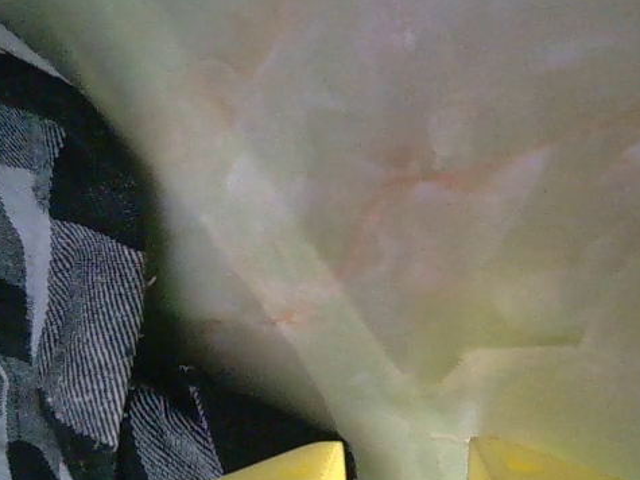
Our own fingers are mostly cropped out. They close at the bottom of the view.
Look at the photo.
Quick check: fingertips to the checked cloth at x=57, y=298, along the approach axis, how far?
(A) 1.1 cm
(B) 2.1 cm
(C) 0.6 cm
(B) 2.1 cm
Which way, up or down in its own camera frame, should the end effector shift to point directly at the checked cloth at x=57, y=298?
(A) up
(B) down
(A) up
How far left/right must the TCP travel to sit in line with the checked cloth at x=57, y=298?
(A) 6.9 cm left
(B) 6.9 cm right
(A) 6.9 cm left
